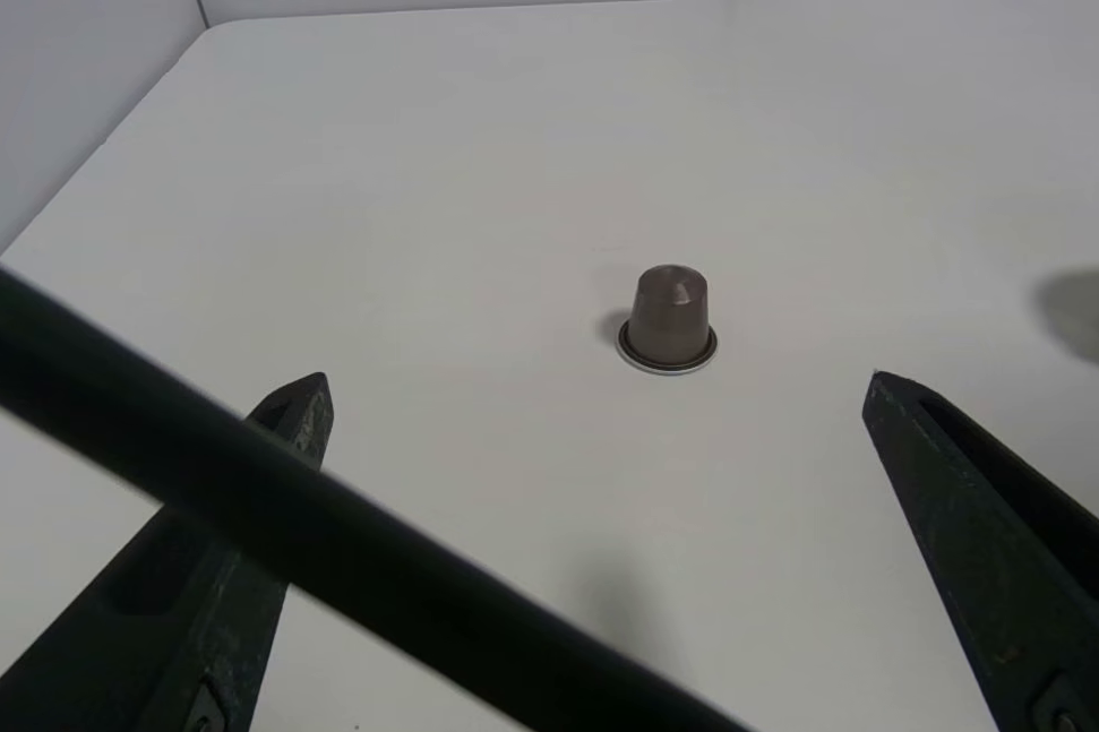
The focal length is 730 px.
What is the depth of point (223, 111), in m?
0.491
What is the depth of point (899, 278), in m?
0.325
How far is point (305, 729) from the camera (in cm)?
21.0
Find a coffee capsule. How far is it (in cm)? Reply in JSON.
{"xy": [668, 317], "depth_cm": 28.6}
